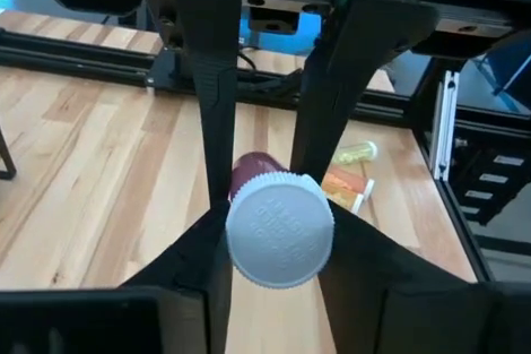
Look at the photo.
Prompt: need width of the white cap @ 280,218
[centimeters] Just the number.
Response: 2.5

